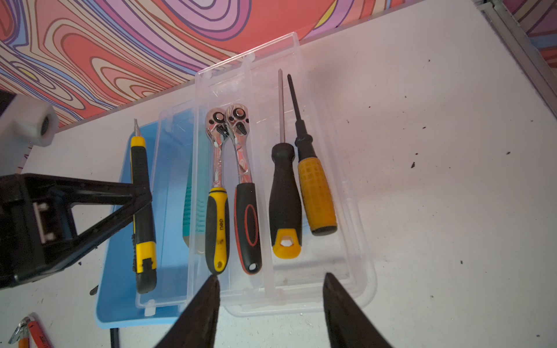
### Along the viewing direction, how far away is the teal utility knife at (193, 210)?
0.175 metres.

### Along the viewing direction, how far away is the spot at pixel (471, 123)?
0.238 metres.

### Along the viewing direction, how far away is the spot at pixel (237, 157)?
0.186 metres.

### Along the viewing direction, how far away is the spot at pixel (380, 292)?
0.212 metres.

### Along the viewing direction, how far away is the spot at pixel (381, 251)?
0.224 metres.

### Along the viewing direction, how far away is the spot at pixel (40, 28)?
0.383 metres.

